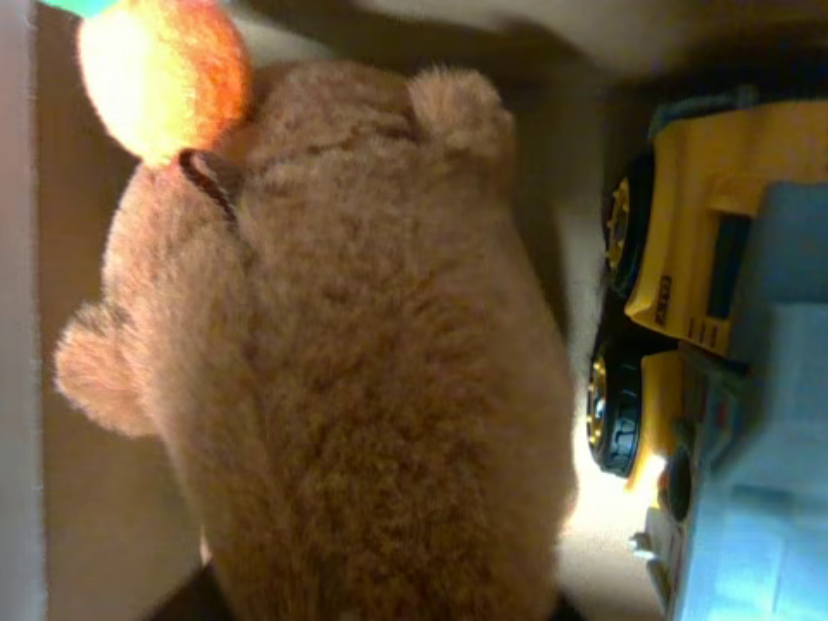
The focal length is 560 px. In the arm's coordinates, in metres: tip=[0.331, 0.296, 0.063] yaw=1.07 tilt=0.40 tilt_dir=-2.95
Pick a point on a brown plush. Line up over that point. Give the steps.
Brown plush: at (314, 337)
Where the gripper would land: (435, 398)
Gap right in the image ≈ -0.003 m
Gap up in the image ≈ 0.034 m
Image right, in the arm's axes = (cos(yaw), sin(yaw)) = (cos(1.07), sin(1.07)) = (0.480, 0.877)
Image up, in the arm's axes = (-sin(yaw), cos(yaw)) = (-0.877, 0.480)
Move = gap right · image right + gap up · image up = -0.003 · (0.480, 0.877) + 0.034 · (-0.877, 0.480) = (-0.031, 0.014) m
New position = tip + move = (0.331, 0.296) + (-0.031, 0.014) = (0.300, 0.310) m
Length of the move = √((-0.031)² + 0.014²) = 0.034 m
Lined up already (within 0.02 m)? 0.034 ≥ 0.02, so no
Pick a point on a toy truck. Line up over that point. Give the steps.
Toy truck: at (759, 373)
Where the gripper would land: (435, 398)
Gap right in the image ≈ 0.054 m
Gap up in the image ≈ 0.028 m
Image right, in the arm's axes = (cos(yaw), sin(yaw)) = (cos(1.07), sin(1.07)) = (0.480, 0.877)
Image up, in the arm's axes = (-sin(yaw), cos(yaw)) = (-0.877, 0.480)
Move = gap right · image right + gap up · image up = 0.054 · (0.480, 0.877) + 0.028 · (-0.877, 0.480) = (0.001, 0.061) m
New position = tip + move = (0.331, 0.296) + (0.001, 0.061) = (0.332, 0.357) m
Length of the move = √(0.001² + 0.061²) = 0.061 m
Lined up already (within 0.02 m)? 0.061 ≥ 0.02, so no
